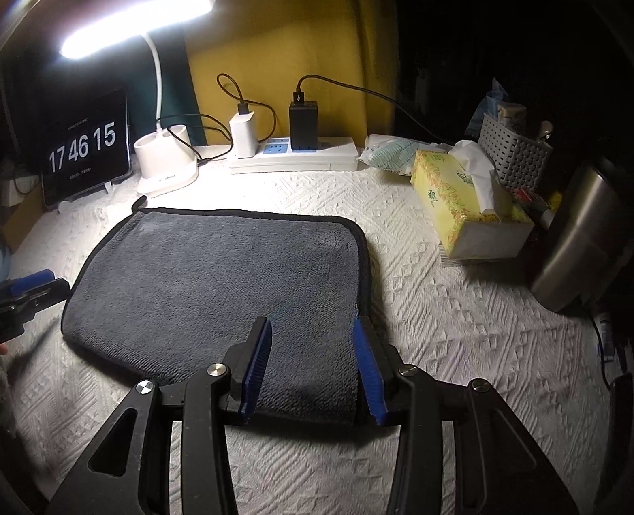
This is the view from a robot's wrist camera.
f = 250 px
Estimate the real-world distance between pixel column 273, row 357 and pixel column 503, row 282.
0.239 metres
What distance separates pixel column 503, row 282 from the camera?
0.211 metres
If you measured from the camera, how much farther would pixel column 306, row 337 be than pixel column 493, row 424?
0.119 metres
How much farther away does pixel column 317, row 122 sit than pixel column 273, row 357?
0.153 metres
